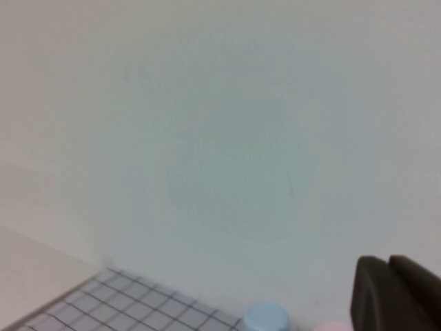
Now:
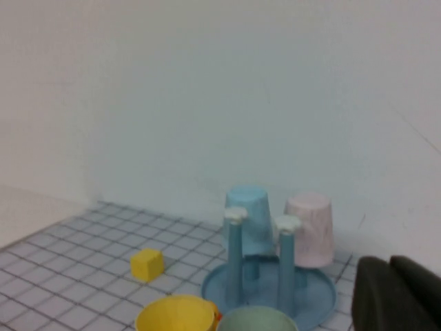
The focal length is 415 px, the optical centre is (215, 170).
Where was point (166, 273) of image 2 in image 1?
out of view
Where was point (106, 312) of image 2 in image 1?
out of view
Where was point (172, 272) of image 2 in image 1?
out of view
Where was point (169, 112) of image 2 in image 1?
[185, 192]
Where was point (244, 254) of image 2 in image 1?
out of view
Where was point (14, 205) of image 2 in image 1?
[22, 265]
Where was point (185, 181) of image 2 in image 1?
[200, 263]
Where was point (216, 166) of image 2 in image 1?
[235, 255]
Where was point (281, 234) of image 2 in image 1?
out of view
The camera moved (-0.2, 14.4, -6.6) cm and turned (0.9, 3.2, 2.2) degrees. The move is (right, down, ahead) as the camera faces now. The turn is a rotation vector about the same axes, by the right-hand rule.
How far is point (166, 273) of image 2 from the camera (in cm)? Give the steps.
In image 1: out of view, so can't triangulate
Estimated depth ≈ 59.1 cm
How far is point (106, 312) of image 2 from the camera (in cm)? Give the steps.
In image 1: out of view, so can't triangulate
Estimated depth ≈ 51.8 cm
